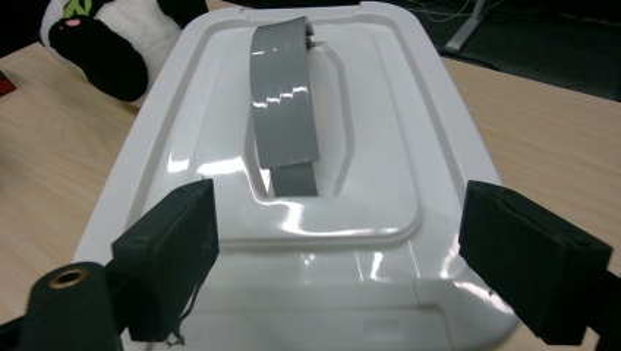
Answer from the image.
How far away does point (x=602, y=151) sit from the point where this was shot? 32.0 cm
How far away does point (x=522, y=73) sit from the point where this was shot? 148.6 cm
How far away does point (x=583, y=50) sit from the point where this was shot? 160.3 cm
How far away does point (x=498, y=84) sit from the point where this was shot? 39.9 cm
